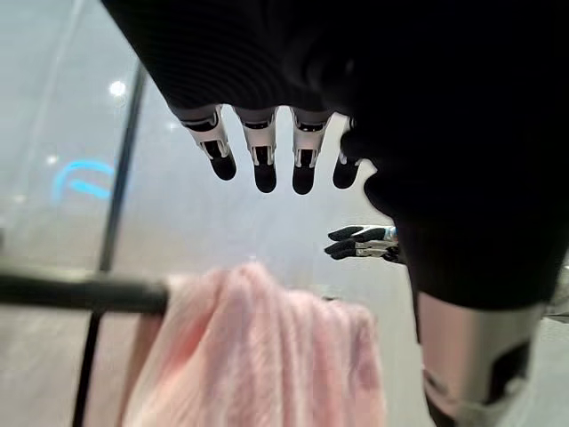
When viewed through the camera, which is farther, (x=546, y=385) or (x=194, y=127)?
(x=546, y=385)

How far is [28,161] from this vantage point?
17.4 cm

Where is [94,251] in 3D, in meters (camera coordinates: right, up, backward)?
(-0.134, -0.015, -0.191)

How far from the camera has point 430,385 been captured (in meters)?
0.085

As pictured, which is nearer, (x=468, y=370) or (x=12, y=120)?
(x=468, y=370)

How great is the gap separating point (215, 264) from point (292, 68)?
0.760 ft

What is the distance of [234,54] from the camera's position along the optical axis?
6.8 centimetres

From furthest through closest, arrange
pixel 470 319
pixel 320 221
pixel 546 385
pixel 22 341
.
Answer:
pixel 546 385 > pixel 320 221 > pixel 22 341 > pixel 470 319

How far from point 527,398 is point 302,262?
76.1cm

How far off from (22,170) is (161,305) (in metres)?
0.118

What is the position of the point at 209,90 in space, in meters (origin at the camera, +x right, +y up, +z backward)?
(-0.024, 0.041, -0.083)

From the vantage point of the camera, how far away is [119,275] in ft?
0.656

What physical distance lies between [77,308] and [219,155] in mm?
103

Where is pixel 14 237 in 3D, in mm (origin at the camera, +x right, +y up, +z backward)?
(-159, -5, -160)

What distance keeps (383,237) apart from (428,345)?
23.9 cm

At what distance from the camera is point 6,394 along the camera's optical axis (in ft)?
0.471

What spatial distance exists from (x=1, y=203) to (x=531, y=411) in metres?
1.049

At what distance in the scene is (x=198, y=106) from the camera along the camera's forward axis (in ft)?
0.307

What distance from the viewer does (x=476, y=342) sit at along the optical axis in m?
0.068

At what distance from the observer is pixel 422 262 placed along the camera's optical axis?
0.222 feet

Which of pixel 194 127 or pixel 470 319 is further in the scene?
pixel 194 127

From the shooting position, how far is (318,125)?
126 mm

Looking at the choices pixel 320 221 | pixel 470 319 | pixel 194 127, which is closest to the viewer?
pixel 470 319
